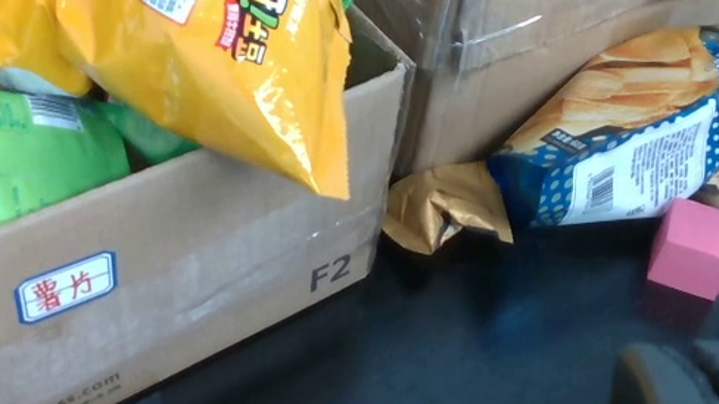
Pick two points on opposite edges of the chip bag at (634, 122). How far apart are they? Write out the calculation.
True span: about 9.8 cm
Edge pixels: (587, 65), (693, 194)
Apparent span = sqrt((693 - 587)^2 + (194 - 65)^2) = 167 px
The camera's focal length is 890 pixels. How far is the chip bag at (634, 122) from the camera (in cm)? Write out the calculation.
Depth = focal length * true span / apparent span = 890 * 9.8 / 167 = 52.2 cm
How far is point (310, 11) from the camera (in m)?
0.337
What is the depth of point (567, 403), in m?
0.463
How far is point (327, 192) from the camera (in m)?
0.322
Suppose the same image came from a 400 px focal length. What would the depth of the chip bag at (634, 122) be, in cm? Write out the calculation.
Depth = focal length * true span / apparent span = 400 * 9.8 / 167 = 23.5 cm
